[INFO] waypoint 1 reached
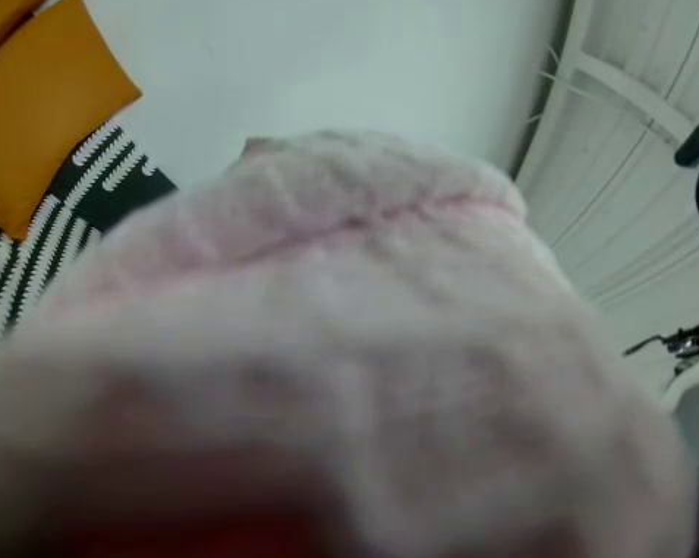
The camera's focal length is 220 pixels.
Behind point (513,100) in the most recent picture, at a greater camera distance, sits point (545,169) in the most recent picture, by 0.40 metres.
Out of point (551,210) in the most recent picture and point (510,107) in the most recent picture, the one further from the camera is point (551,210) in the most recent picture.
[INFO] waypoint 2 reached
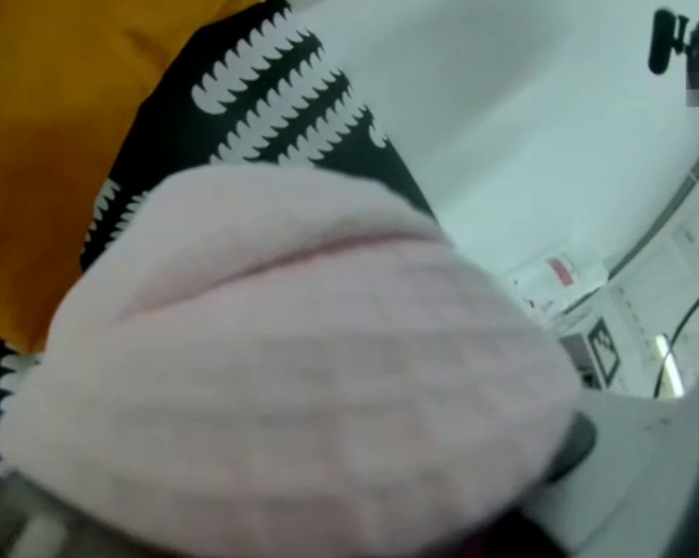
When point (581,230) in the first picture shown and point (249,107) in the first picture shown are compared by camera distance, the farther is point (581,230) in the first picture shown.
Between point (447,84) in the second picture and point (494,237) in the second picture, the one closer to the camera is point (447,84) in the second picture.
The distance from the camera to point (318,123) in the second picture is 0.27 metres.
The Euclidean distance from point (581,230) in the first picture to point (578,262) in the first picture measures 0.38 metres.
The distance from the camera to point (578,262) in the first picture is 1.51 metres.
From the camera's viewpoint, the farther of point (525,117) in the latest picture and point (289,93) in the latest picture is point (525,117) in the latest picture.
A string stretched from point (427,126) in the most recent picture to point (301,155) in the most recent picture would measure 0.26 metres.
